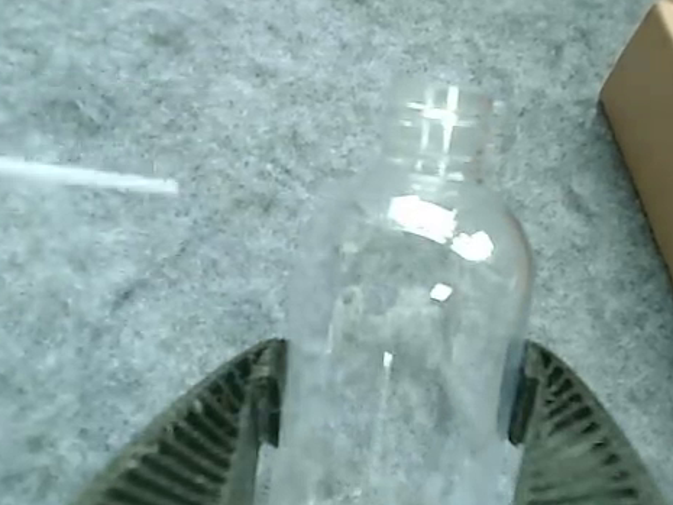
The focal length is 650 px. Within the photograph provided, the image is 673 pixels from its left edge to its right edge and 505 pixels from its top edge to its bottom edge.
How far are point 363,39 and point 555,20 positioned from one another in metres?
0.065

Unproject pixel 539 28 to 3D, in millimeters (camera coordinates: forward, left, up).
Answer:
(210, -67, 74)

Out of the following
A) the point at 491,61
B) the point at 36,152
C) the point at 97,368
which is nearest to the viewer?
the point at 97,368

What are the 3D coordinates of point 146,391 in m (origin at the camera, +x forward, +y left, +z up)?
(0.161, 0.046, -0.034)

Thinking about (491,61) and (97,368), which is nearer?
(97,368)

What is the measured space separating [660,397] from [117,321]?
0.460 feet

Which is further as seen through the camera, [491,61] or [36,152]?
[491,61]

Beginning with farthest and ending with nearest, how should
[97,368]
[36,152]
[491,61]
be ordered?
[491,61] > [36,152] > [97,368]

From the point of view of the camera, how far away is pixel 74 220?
0.177 meters

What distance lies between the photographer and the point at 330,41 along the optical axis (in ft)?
0.670

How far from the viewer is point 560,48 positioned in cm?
20.8

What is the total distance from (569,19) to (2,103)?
177 millimetres

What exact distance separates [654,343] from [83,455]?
0.146 m

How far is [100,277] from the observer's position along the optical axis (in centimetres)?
17.2

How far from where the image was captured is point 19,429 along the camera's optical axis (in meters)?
0.157

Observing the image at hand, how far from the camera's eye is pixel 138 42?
0.655 feet

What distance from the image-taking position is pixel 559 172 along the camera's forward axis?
0.190 m

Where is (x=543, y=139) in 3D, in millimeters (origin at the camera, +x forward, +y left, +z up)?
(194, -63, 34)

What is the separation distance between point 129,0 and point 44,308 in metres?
0.100

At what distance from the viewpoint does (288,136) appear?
0.190 meters

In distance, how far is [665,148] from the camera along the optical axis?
169 mm
